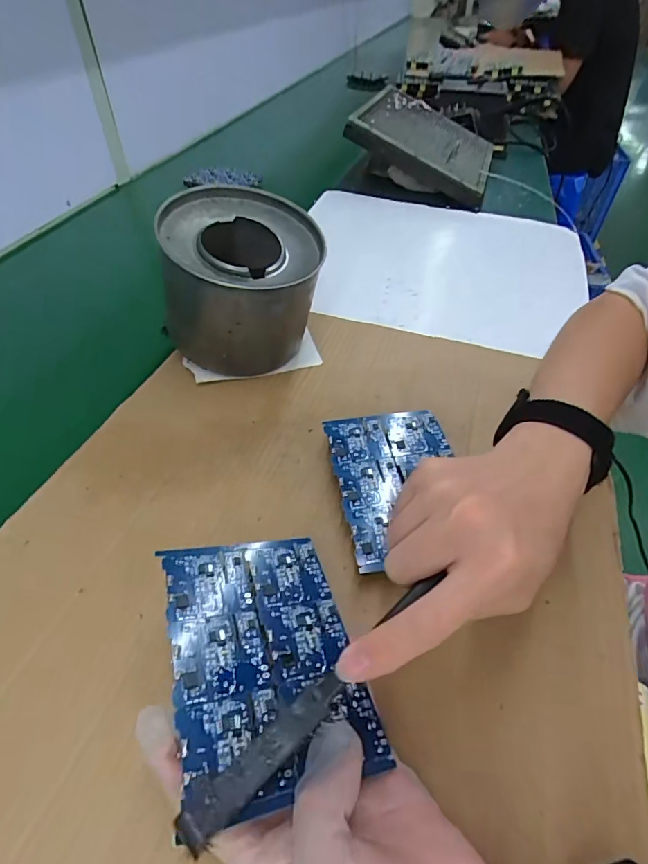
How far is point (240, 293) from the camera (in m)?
0.351
